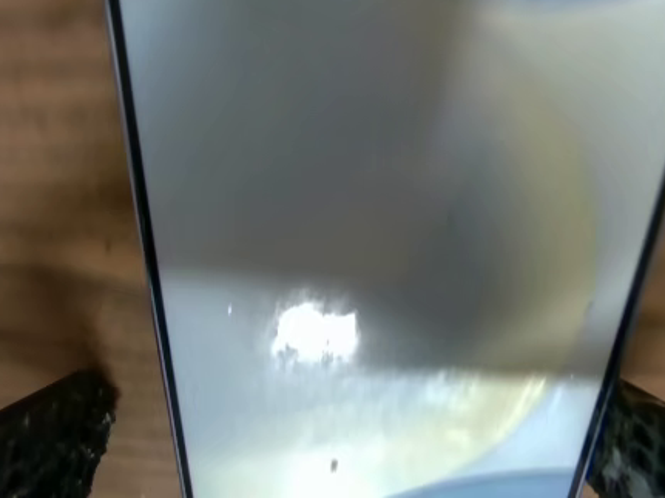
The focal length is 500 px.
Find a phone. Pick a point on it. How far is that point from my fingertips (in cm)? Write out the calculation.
Where the fingertips would meet: pixel (344, 399), depth: about 9.5 cm
Phone: pixel (412, 104), depth: about 6.9 cm
Forward = object depth - fingertip depth = 6.9 - 9.5 = -2.6 cm
Right of the fingertips: about 1.0 cm
Down from the fingertips: about -5.0 cm
Total distance = sqrt(forward^2 + right^2 + down^2) = sqrt((-2.6)^2 + 1.0^2 + (-5.0)^2) = 5.7 cm
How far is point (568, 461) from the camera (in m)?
0.10
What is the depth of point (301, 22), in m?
0.07
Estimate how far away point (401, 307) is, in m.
0.08
